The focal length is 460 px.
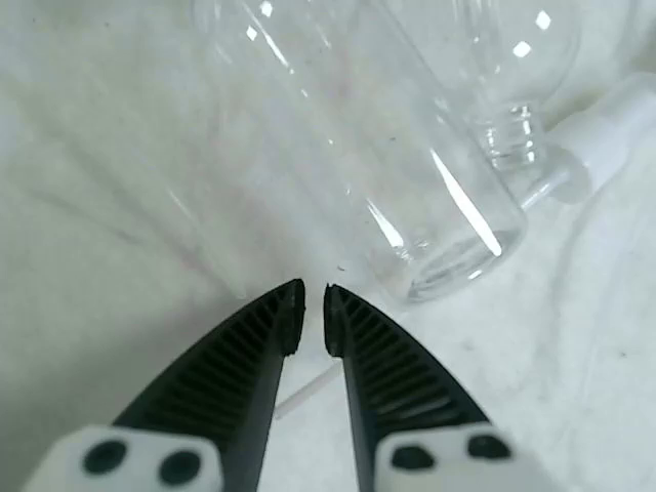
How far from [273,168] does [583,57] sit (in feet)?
0.432

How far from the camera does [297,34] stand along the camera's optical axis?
0.536 ft

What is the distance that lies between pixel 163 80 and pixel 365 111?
7.0cm

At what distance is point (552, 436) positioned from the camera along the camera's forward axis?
19.8 centimetres

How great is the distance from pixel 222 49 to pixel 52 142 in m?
0.063

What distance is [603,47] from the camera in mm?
191

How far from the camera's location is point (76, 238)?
0.488ft

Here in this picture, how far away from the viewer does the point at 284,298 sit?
13.0 centimetres

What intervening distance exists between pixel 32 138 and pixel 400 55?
0.128 meters

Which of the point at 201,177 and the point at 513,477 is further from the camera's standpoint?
the point at 201,177

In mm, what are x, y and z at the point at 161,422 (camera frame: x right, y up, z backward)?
(-32, -32, -84)

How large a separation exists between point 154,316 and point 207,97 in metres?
0.076

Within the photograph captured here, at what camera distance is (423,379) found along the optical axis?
9.6 cm

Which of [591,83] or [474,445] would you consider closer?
[474,445]

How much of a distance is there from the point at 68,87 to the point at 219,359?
0.108 m

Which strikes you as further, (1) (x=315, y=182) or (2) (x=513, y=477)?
(1) (x=315, y=182)

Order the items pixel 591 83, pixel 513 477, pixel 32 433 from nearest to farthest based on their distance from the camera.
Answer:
pixel 513 477 < pixel 32 433 < pixel 591 83

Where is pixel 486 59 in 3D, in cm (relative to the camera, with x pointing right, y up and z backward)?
(5.7, 7.1, -17.8)

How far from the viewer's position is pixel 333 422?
0.561 feet

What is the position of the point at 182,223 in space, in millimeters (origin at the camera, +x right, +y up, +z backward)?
(-52, 8, -156)

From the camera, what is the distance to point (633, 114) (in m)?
0.175

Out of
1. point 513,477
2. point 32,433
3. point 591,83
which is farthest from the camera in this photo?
point 591,83

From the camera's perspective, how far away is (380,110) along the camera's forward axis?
170 millimetres
